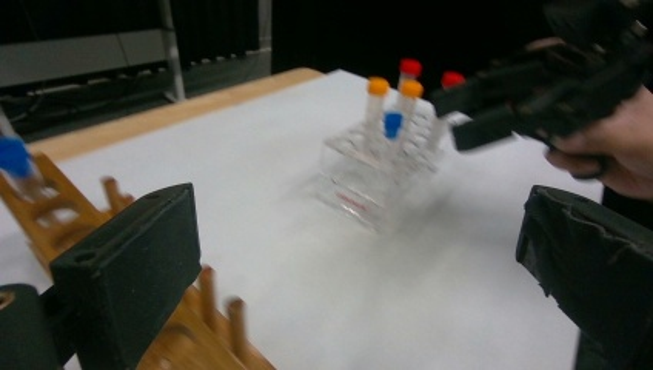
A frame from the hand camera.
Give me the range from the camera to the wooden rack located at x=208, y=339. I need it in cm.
14.8
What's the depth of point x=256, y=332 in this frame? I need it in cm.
24.1
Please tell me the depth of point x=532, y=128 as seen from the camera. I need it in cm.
22.1
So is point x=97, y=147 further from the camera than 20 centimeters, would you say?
Yes.
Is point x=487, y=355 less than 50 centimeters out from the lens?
Yes.
